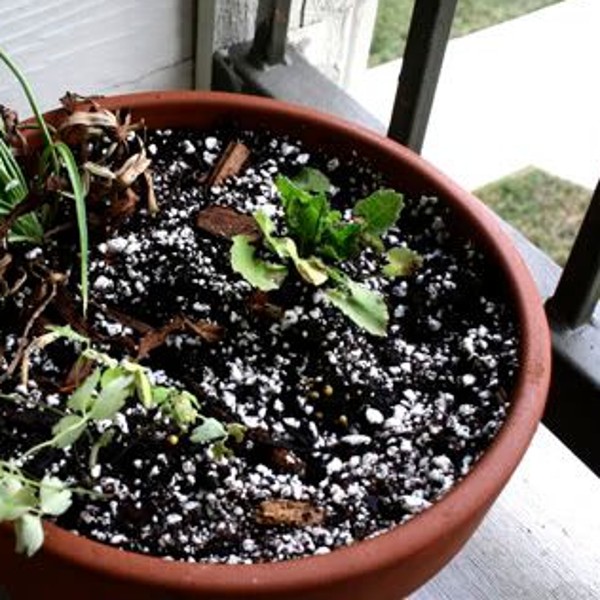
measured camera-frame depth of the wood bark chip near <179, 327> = 0.811 metres
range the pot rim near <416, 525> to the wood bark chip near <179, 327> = 0.176 metres
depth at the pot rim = 0.697 metres
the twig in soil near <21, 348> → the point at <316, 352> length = 0.154 metres
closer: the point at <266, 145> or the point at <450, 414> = the point at <450, 414>
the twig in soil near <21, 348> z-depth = 0.782 metres
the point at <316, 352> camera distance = 0.813 metres
